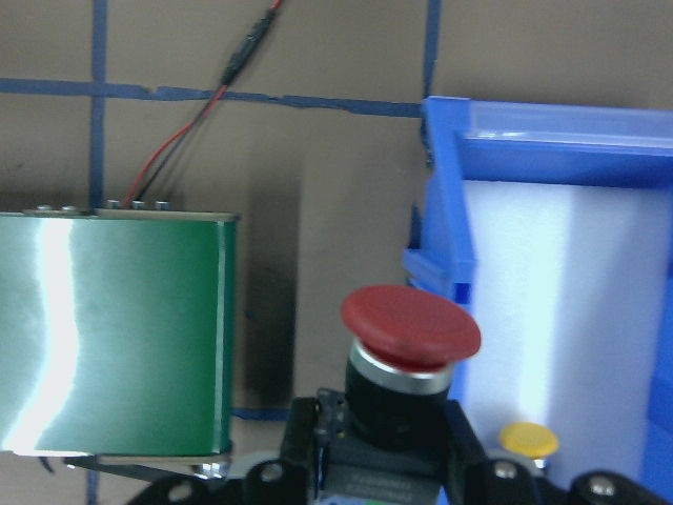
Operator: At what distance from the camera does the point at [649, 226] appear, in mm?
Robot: 348 millimetres.
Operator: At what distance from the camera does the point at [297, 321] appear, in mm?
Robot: 375 millimetres.
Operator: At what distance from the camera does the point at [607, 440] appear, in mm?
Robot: 364 millimetres.
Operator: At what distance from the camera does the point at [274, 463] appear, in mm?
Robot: 116 millimetres.
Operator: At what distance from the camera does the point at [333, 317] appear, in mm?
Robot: 377 millimetres.
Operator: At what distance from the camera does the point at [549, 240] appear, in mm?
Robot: 346 millimetres.
